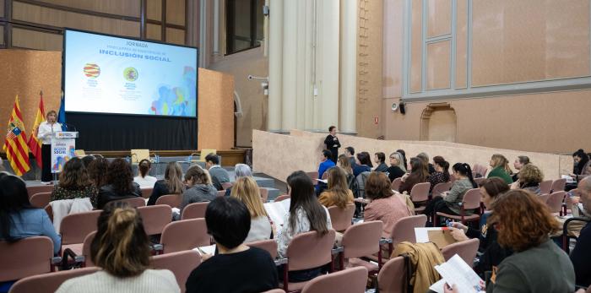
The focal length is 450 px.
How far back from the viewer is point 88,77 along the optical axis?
10344 mm

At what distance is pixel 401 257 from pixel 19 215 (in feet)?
7.51

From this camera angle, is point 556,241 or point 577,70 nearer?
point 556,241

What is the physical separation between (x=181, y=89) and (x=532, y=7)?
29.3 ft

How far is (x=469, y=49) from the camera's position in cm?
1197

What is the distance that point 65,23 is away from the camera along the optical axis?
1630 cm

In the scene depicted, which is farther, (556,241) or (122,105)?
(122,105)

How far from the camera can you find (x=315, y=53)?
12.6 metres

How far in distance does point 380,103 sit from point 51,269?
1214cm

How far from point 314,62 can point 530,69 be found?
215 inches

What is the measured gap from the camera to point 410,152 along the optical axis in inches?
412

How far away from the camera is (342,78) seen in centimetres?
1284

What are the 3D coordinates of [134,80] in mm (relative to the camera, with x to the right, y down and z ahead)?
(-3955, -1619, 11078)

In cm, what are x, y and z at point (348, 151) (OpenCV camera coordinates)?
(99, 10, 846)

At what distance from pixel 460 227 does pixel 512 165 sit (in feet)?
22.7

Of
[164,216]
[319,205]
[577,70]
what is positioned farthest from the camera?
[577,70]

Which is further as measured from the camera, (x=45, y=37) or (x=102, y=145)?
(x=45, y=37)

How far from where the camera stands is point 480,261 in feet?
8.12

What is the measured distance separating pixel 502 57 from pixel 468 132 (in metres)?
2.06

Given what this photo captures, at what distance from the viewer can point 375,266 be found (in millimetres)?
3348

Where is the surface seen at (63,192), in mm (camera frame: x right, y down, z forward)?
(-1998, 393, 3885)

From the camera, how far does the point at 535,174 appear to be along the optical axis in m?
4.94

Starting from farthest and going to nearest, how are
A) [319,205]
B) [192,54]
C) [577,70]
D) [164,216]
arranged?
1. [192,54]
2. [577,70]
3. [164,216]
4. [319,205]
